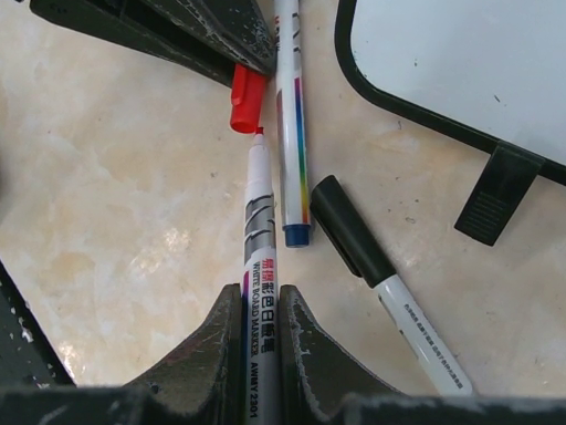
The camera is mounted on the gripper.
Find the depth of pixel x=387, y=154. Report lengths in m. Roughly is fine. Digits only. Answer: 0.18
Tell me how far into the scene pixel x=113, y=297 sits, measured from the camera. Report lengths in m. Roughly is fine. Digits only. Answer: 0.21
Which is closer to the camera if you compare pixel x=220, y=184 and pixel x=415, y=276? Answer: pixel x=415, y=276
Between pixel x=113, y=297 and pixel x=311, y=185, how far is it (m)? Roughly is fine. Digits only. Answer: 0.10
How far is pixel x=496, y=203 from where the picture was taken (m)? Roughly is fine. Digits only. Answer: 0.14
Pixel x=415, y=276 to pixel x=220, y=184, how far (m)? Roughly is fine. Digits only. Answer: 0.09
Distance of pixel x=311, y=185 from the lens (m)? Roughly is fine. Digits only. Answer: 0.18
